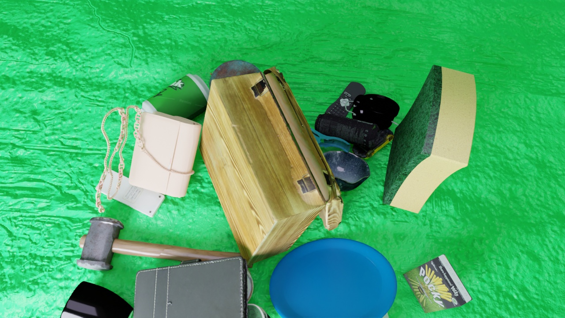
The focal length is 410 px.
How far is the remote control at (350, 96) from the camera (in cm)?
95.8
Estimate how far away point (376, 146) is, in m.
0.885
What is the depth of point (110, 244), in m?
0.750
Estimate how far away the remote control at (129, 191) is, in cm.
83.5
